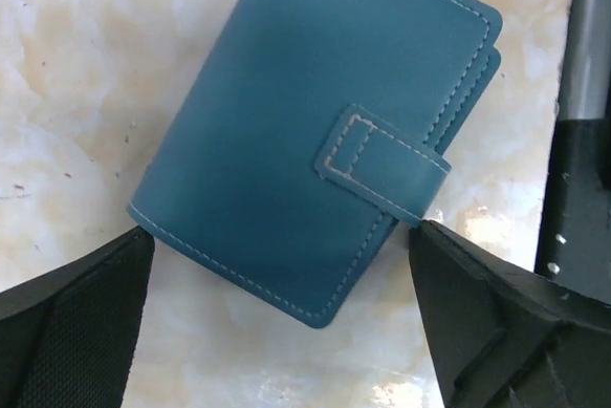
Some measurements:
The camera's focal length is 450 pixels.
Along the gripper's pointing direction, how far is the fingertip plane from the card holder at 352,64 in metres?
0.019 m
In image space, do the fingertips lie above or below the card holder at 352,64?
below
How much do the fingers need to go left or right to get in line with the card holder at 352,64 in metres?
0.018 m to the right
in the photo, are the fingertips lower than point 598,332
no
